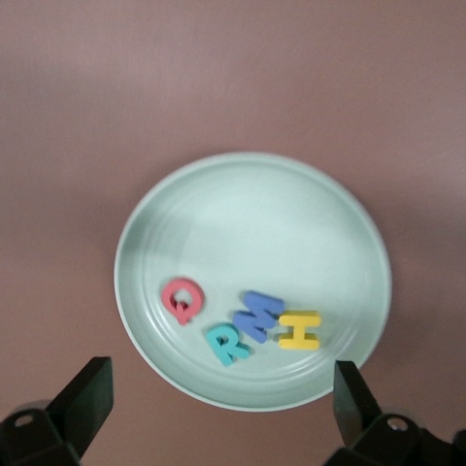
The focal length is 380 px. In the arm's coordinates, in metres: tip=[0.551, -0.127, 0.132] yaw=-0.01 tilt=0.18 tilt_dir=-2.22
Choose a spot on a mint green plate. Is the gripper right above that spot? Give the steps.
Mint green plate: pixel (254, 194)
Spot straight below the gripper: (252, 278)
Offset right in the picture ≈ 0.004 m
Offset up in the picture ≈ 0.065 m
Picture right, in the arm's axes = (cos(yaw), sin(yaw)) = (cos(-0.01), sin(-0.01)) = (1.000, -0.010)
Picture up, in the arm's axes = (-sin(yaw), cos(yaw)) = (0.010, 1.000)
Move = offset right × picture right + offset up × picture up = 0.004 × (1.000, -0.010) + 0.065 × (0.010, 1.000) = (0.005, 0.065) m
Target = tip + move = (0.551, -0.127) + (0.005, 0.065) = (0.556, -0.062) m
Distance to move = √(0.005² + 0.065²) = 0.065 m
Lined up (within 0.02 m)? 0.065 ≥ 0.02, so no
